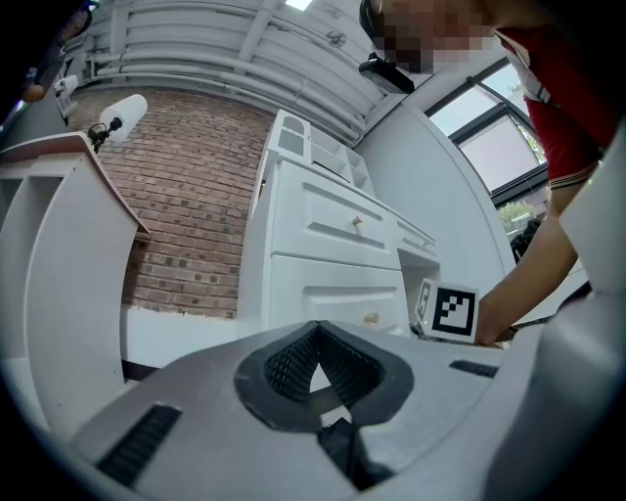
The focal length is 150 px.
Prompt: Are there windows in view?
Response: Yes, there are windows at the upper right.

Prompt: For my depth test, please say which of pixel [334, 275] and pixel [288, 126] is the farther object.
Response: pixel [288, 126]

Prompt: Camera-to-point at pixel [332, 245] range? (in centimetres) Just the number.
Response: 29.0

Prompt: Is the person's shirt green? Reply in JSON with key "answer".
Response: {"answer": "no"}

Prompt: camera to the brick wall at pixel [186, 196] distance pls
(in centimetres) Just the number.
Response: 70.9

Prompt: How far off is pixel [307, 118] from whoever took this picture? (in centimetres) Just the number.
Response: 151.4

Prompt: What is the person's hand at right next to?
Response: a white block with a black-and-white square marker

